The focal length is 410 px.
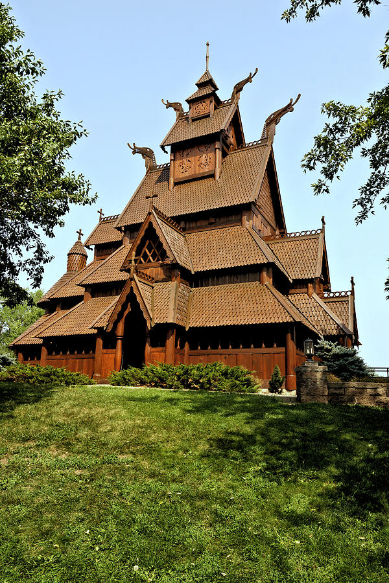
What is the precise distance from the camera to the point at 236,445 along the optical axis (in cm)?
959

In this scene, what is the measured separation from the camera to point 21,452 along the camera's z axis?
9.43 m

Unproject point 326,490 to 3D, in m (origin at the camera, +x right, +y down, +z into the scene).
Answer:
(2.38, 3.60, 7.45)

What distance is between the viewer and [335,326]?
2355 cm

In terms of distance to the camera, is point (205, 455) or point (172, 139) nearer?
point (205, 455)

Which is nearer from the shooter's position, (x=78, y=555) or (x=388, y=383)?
(x=78, y=555)

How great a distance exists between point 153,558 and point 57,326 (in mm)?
23102

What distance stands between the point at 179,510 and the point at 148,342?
1445cm

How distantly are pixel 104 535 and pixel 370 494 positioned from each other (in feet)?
14.9

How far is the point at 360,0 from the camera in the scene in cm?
1133

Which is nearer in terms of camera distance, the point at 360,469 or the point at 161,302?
the point at 360,469

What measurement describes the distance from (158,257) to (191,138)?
34.3ft

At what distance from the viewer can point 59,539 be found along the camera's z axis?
606 centimetres

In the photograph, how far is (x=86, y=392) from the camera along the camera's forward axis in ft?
51.4

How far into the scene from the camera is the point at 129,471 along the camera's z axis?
834cm

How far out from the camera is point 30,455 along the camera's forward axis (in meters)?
9.27

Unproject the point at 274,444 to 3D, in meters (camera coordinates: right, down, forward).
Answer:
(1.87, 3.56, 9.62)

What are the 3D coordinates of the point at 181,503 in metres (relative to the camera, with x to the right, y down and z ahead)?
(-0.23, 3.65, 7.09)

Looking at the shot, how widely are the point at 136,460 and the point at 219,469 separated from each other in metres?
1.84

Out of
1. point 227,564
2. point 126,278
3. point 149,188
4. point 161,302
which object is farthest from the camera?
point 149,188

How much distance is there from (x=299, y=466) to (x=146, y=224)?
17.8 metres

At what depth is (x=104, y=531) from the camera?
20.4ft

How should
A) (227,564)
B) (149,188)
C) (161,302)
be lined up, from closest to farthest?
(227,564)
(161,302)
(149,188)
